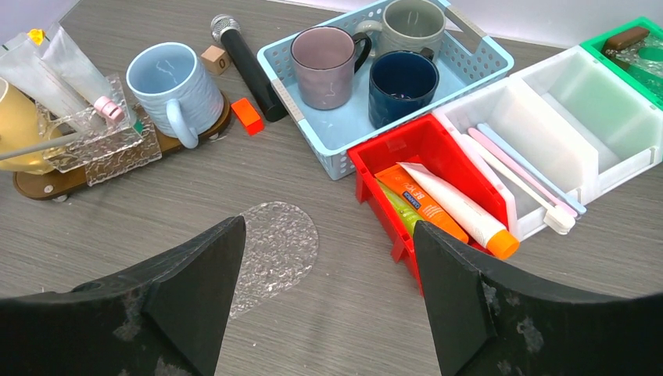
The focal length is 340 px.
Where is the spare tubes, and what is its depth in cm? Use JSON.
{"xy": [453, 207], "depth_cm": 38.2}
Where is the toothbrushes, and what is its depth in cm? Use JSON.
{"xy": [519, 170], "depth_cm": 42.3}
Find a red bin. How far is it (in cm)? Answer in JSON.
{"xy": [406, 145], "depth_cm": 43.9}
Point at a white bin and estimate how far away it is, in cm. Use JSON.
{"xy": [547, 117], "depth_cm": 40.7}
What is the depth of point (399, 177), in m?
0.45
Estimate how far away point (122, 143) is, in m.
0.41
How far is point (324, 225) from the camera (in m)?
0.44
